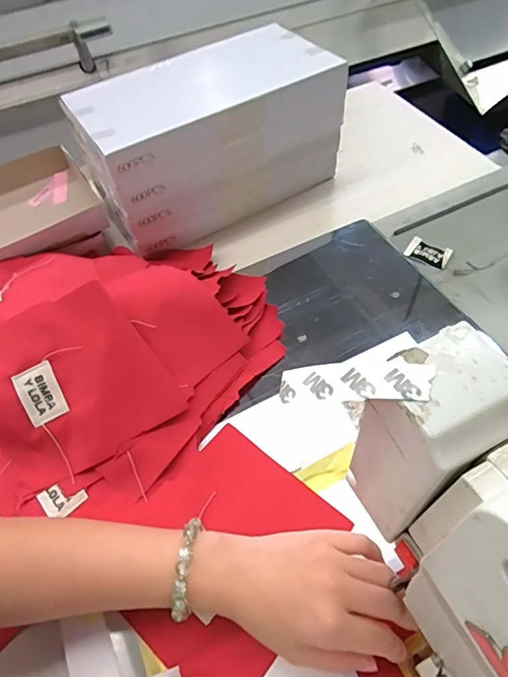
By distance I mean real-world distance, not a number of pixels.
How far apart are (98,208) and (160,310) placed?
19.4 cm

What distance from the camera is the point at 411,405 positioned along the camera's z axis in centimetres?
16.1

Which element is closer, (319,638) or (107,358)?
(319,638)

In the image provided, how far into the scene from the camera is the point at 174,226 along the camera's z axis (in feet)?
1.883

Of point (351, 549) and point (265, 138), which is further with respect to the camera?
point (265, 138)

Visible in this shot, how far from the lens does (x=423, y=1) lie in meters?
1.163

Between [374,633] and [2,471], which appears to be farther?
[2,471]

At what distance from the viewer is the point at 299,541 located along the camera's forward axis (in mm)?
316

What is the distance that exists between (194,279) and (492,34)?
1231 mm

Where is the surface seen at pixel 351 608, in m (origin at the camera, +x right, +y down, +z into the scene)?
(0.060, 0.166, 0.278)

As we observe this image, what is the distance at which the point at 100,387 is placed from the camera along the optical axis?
40.0 centimetres

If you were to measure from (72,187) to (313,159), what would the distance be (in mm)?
340

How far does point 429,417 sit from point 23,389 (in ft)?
1.163

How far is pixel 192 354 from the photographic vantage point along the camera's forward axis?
43.5cm

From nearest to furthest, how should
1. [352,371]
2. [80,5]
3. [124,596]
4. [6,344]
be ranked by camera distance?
[352,371] < [124,596] < [6,344] < [80,5]

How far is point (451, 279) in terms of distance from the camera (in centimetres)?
52.0

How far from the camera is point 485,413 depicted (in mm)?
158

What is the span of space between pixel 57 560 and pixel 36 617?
0.048m

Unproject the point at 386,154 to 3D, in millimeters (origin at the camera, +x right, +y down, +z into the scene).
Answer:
(200, -278, 686)

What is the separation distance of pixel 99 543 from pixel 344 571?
165 millimetres

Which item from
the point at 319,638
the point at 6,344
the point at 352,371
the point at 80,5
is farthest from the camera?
the point at 80,5

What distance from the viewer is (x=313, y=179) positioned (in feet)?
2.134

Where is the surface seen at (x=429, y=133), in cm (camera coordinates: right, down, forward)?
(27.5, -32.1, 71.1)
